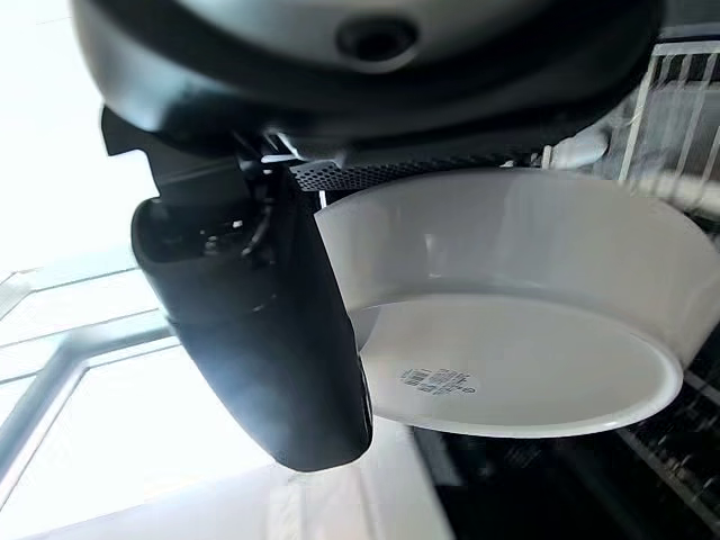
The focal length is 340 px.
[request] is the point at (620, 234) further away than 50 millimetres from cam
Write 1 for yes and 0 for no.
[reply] 1
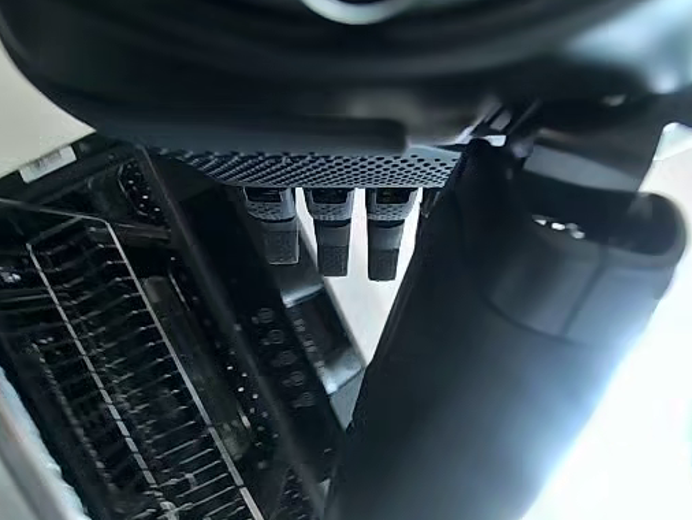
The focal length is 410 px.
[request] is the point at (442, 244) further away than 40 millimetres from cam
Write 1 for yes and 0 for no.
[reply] 1
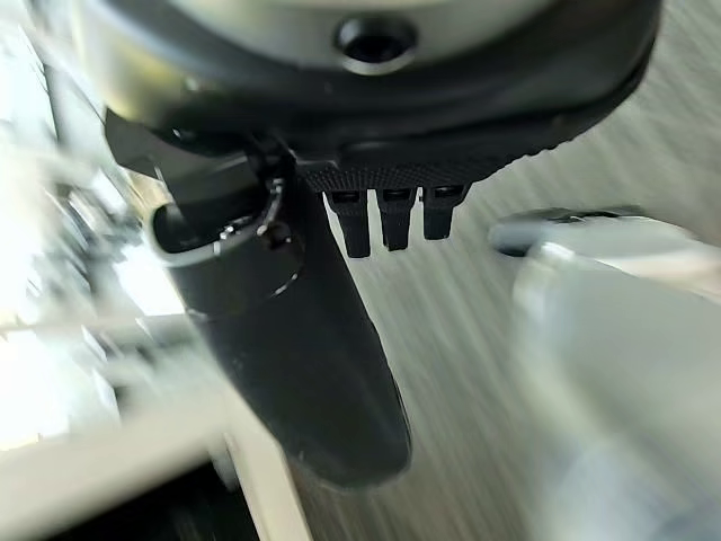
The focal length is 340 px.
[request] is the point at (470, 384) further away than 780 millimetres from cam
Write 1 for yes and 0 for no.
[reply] 0
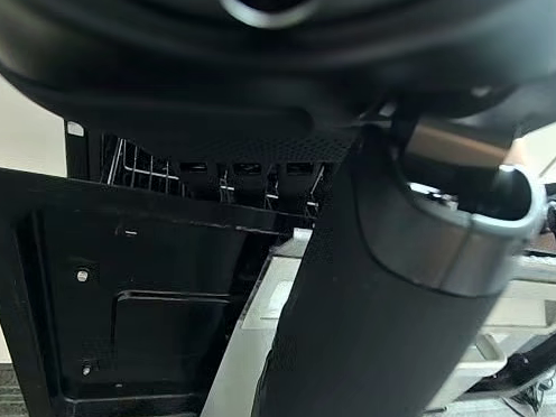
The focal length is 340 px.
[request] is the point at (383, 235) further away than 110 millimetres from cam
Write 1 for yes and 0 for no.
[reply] 0
